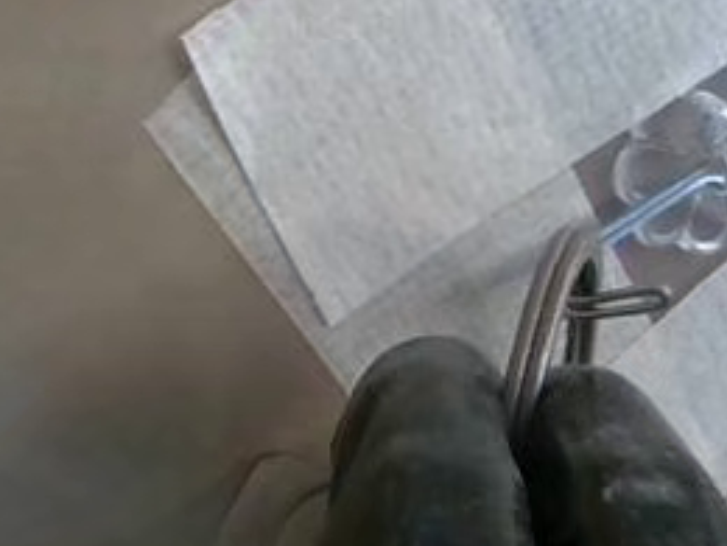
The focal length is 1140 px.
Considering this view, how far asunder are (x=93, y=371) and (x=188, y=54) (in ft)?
0.103

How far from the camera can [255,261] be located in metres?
0.112

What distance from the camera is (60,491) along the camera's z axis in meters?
0.112

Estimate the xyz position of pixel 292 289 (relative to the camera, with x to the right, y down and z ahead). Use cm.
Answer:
(-0.7, 0.2, 11.5)

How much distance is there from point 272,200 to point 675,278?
0.168 feet

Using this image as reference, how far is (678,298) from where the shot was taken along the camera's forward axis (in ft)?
0.437

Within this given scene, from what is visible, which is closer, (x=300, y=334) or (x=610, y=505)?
(x=610, y=505)

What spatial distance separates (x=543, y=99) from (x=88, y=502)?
0.062 meters

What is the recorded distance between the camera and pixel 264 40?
106 mm

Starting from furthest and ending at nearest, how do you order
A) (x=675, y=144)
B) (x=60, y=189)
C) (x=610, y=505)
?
(x=675, y=144) > (x=60, y=189) > (x=610, y=505)

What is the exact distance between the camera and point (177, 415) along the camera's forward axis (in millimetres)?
114

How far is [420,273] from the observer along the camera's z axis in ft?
0.391

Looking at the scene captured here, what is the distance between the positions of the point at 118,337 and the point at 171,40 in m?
0.028

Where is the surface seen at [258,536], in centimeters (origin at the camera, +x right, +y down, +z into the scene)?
(-1.1, 2.9, 12.2)

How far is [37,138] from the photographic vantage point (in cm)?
10.0

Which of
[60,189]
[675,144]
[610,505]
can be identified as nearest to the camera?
[610,505]

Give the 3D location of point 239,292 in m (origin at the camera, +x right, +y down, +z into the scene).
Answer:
(-0.012, 0.002, 0.112)

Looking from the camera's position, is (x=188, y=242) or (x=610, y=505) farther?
(x=188, y=242)

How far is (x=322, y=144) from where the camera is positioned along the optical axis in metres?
0.111

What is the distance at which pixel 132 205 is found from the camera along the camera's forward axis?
0.105 meters

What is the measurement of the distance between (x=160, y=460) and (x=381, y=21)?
49 mm
